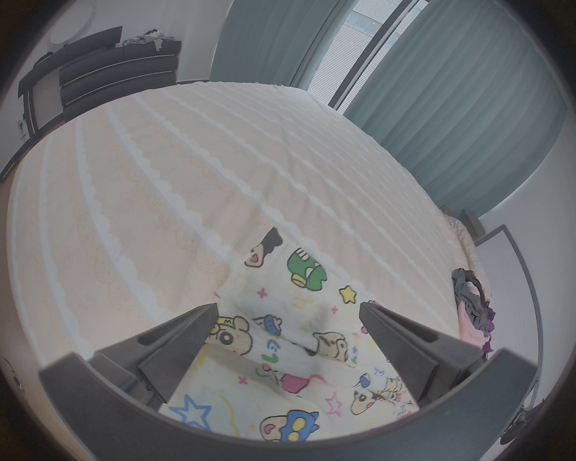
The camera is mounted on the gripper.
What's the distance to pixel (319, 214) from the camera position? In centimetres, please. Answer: 22.5 centimetres
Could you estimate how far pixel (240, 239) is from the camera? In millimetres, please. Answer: 154 millimetres
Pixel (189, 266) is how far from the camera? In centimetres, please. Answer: 12.0 centimetres
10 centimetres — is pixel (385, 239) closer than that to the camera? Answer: No
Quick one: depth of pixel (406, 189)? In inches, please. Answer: 23.3 inches
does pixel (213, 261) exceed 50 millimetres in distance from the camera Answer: Yes
